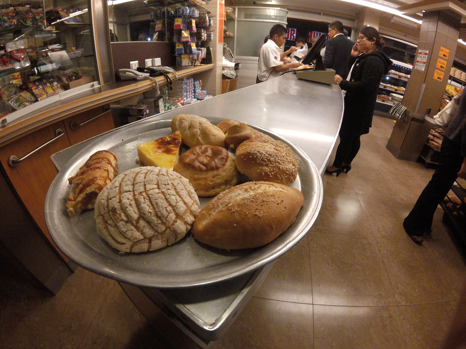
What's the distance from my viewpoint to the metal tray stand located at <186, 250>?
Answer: ~0.351 m
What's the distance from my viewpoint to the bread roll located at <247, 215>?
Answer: ~0.358 m
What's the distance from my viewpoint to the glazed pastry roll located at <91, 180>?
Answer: ~0.408 m
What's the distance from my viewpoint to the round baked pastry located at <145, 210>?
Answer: ~0.353 m
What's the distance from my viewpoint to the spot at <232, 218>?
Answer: ~0.355 m
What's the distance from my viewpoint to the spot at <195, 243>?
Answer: ~0.362 m
